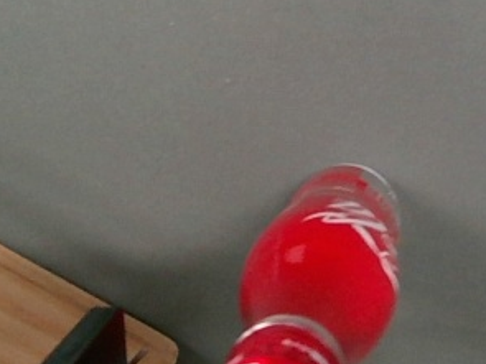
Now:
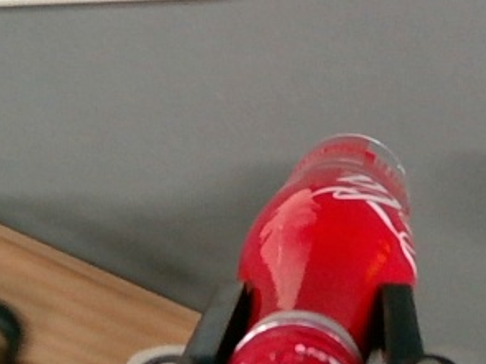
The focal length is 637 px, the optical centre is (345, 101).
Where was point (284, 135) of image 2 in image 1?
[250, 82]
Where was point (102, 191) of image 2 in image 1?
[13, 143]
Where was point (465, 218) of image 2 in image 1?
[480, 206]
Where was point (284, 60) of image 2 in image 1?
out of view
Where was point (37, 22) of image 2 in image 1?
out of view
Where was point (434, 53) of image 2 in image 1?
out of view
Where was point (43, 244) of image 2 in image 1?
out of view
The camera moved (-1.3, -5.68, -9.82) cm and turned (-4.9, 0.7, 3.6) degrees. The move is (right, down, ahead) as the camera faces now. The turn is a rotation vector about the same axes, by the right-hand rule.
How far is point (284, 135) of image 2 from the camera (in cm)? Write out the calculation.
Match in image 1: (250, 82)
Lens distortion: small
With the camera's turn undone = (250, 82) rotated by (4.9, -0.7, -3.6) degrees = (239, 33)
Parallax in y = 33 - 135 = -102 px
Pixels from centre = 33 - 101 = -68 px
Depth = (focal length * move down - pixels from centre * move ahead) / parallax = (637 * (-5.68) - (-68) * (-9.82)) / (-102) = (-3618.16 - 667.76) / (-102) = -4285.92 / (-102) = 42.0 cm
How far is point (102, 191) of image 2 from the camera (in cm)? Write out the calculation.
Match in image 1: (13, 143)
Lens distortion: small
With the camera's turn undone = (13, 143) rotated by (4.9, -0.7, -3.6) degrees = (6, 110)
Parallax in x = 6 - 102 = -96 px
Pixels from centre = 6 - 345 = -339 px
Depth = (focal length * move right - pixels from centre * move ahead) / parallax = (637 * (-1.3) - (-339) * (-9.82)) / (-96) = (-828.1 - 3328.98) / (-96) = -4157.08 / (-96) = 43.3 cm
